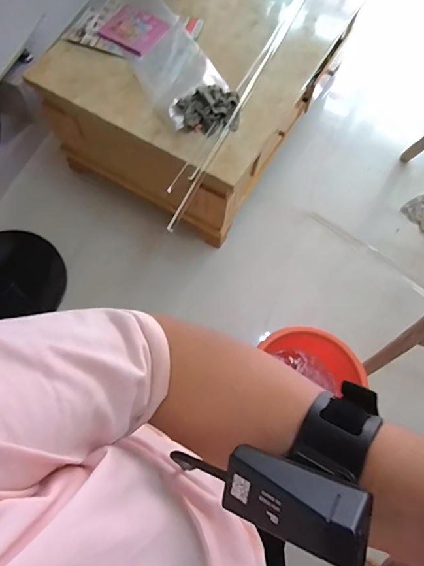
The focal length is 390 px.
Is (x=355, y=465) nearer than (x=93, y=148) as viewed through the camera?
Yes

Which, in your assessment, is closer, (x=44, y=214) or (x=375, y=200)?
(x=44, y=214)

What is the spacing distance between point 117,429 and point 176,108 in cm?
113.7

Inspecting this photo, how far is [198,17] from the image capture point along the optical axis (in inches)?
51.92

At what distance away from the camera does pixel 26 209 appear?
157.6 centimetres

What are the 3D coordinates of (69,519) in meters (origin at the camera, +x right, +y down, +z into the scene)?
(-0.059, 0.099, 0.162)

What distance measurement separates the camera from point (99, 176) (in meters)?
1.611

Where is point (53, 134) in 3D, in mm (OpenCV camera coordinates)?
(-628, -588, 1531)

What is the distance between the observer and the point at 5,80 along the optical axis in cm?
137.8

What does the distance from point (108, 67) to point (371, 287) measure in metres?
1.341

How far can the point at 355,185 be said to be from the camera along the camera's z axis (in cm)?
172.8

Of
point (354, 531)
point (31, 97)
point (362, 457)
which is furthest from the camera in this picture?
point (31, 97)

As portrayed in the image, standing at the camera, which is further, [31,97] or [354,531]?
[31,97]

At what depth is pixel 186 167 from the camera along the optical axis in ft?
3.784

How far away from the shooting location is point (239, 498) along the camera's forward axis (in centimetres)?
19.9

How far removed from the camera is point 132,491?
213 millimetres

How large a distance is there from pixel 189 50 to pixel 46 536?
55.93 inches

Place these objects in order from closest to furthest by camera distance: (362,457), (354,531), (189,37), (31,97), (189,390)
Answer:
(354,531) → (362,457) → (189,390) → (189,37) → (31,97)

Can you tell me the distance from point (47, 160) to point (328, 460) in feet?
5.478

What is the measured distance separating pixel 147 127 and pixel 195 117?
15.3cm

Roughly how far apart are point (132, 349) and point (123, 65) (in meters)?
1.268

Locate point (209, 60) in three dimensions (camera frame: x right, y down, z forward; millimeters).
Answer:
(-8, -736, 1279)

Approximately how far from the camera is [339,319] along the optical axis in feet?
5.869
